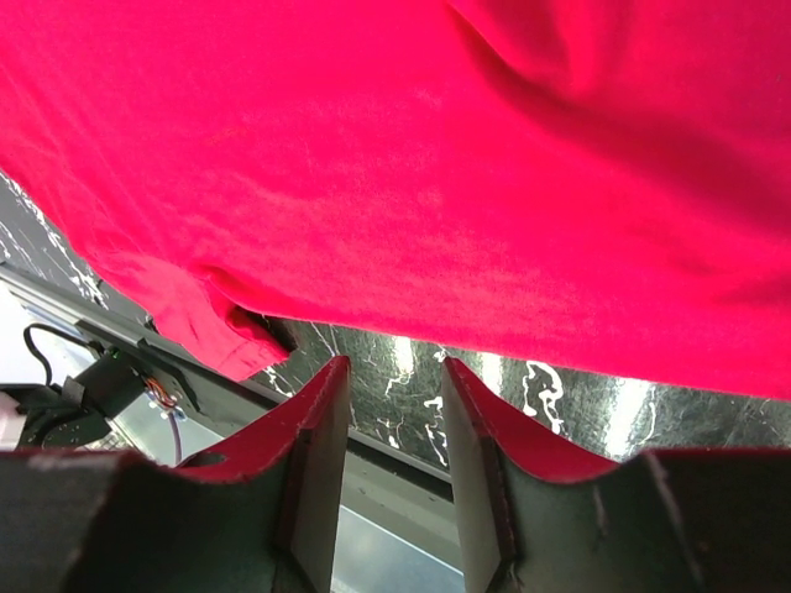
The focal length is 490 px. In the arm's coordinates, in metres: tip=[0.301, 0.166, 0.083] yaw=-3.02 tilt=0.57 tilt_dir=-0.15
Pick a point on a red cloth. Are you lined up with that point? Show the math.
Red cloth: pixel (550, 182)
Going straight down, the gripper lands at: (486, 251)
Gap right in the image ≈ 0.018 m
Gap up in the image ≈ 0.035 m
Image right, in the arm's axes = (cos(yaw), sin(yaw)) = (cos(-3.02), sin(-3.02)) = (-0.993, -0.121)
Image up, in the arm's axes = (-sin(yaw), cos(yaw)) = (0.121, -0.993)
Move = gap right × image right + gap up × image up = 0.018 × (-0.993, -0.121) + 0.035 × (0.121, -0.993) = (-0.014, -0.037) m
Target = tip + move = (0.301, 0.166) + (-0.014, -0.037) = (0.287, 0.129) m
Distance to move = √((-0.014)² + (-0.037)²) = 0.040 m
Lined up (within 0.02 m)? 0.040 ≥ 0.02, so no
